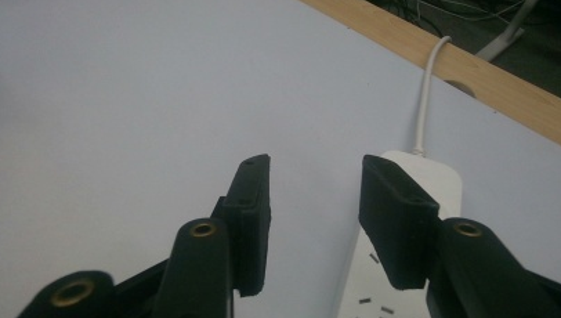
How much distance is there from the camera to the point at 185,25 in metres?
0.396

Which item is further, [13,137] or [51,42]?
[51,42]

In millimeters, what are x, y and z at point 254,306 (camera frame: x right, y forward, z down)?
(-18, 213, 105)

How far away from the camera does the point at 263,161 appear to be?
10.4 cm

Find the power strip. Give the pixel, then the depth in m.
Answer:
(382, 299), 0.185 m

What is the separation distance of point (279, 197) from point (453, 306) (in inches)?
7.88

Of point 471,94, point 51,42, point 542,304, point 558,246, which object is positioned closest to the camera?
point 542,304

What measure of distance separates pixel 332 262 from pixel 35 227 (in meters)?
0.243

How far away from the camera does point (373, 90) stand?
0.327 m

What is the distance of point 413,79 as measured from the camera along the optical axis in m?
0.334

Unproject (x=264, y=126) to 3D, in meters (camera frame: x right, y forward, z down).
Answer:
(-0.016, 0.301, -0.032)

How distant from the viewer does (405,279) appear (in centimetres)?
7.6

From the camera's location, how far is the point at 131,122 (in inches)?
12.06

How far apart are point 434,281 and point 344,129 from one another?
237 mm

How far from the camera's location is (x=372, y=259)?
0.200 metres

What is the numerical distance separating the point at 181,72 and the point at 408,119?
0.254 m

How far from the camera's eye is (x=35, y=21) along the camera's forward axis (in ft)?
1.320

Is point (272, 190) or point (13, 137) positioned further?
point (13, 137)
